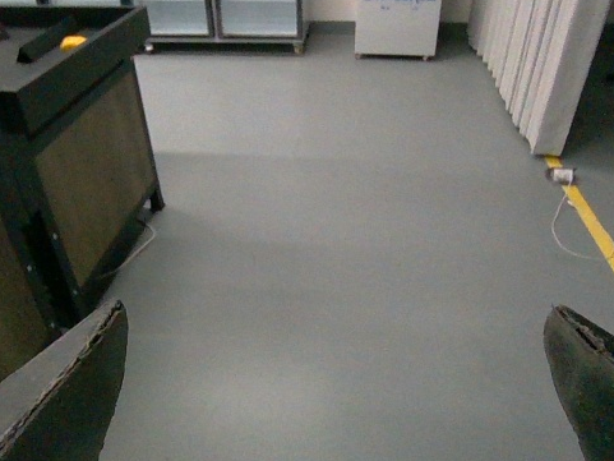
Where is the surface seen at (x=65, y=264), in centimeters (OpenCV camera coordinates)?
(-59.0, 8.4, 122.9)

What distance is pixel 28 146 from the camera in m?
1.09

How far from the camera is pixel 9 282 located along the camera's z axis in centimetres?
105.1

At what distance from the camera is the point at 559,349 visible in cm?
9.8

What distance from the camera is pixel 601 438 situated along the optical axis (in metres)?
0.09

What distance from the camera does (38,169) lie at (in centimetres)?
113.0

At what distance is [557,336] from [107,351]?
83 mm

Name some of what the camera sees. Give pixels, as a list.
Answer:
- dark wooden stand (75, 150)

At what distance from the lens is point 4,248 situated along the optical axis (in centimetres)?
103.6

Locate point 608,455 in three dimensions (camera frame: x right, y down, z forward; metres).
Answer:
(0.049, 0.037, 0.086)

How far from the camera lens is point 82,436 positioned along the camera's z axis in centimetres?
8.3

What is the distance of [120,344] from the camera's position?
0.313ft
